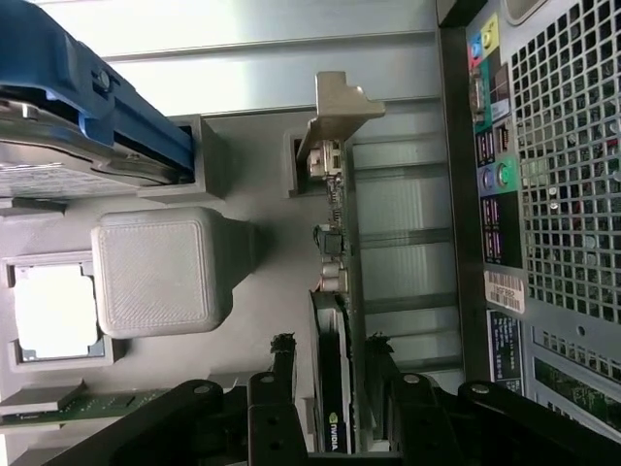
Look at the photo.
Looking at the grey tray block at (154, 272) and the gpu at (336, 291), the one further back is the gpu.
In this image, the depth of the computer case at (567, 174) is roughly 5.7 inches.
From the grey tray block at (154, 272) to the surface at (192, 131) it is 4.6 inches.
From the viewpoint of this photo, the surface at (192, 131) is 7.2 inches away.
